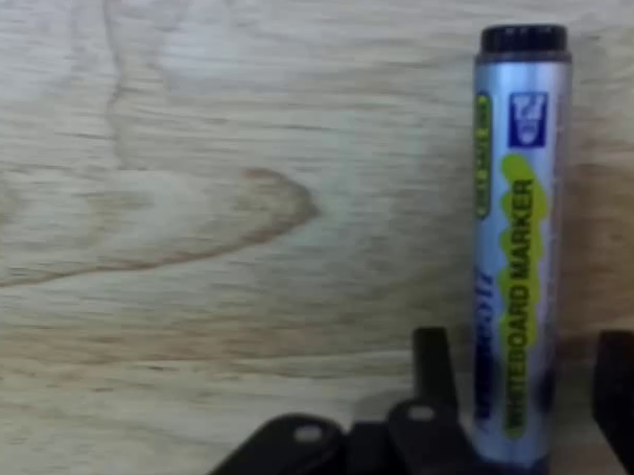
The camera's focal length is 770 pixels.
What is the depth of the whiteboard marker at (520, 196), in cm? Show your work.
True span ≈ 8.9 cm
Edge pixels: (517, 465), (522, 25)
Span in pixels = √((522 - 517)² + (465 - 25)²) = 440 px
Distance = focal length · true span / span in pixels = 770 · 8.9 / 440 = 15.6 cm
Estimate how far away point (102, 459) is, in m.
0.21
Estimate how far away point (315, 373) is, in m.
0.19
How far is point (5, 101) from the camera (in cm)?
18.8
